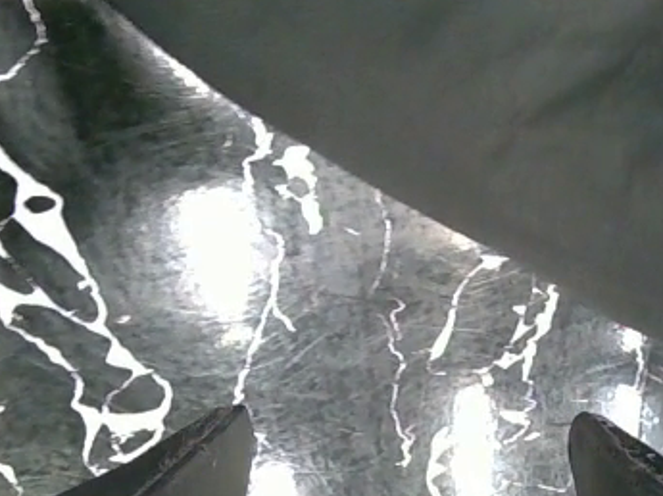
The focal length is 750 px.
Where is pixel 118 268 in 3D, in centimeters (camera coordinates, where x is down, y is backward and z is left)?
(0.6, -20.7, 5.6)

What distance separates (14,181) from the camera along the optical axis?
191 mm

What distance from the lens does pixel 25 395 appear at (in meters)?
0.209

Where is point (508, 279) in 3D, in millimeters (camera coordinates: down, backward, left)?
(11, -260, -62)

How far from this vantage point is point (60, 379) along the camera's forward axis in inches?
8.31

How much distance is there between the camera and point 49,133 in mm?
190

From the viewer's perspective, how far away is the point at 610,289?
0.281 m

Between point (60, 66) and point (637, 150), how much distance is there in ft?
0.615

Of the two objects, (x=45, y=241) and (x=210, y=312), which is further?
(x=210, y=312)

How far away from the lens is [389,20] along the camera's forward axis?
0.696 ft

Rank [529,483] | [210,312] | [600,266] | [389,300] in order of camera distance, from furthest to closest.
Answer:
[529,483] → [600,266] → [389,300] → [210,312]

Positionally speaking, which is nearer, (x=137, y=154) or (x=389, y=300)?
(x=137, y=154)

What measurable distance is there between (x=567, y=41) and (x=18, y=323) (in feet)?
0.590

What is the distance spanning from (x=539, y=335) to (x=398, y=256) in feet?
0.241

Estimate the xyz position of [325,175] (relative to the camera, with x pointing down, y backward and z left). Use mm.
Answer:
(-20, -221, 1)

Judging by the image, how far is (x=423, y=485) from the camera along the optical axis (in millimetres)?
279

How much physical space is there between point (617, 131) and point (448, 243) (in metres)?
0.073

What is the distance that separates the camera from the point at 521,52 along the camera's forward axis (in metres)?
0.231

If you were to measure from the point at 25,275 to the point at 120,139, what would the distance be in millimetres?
42

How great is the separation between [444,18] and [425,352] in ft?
0.356

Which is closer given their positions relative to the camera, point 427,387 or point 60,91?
point 60,91

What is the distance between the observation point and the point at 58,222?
0.648ft

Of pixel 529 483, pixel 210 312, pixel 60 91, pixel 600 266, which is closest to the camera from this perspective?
pixel 60 91
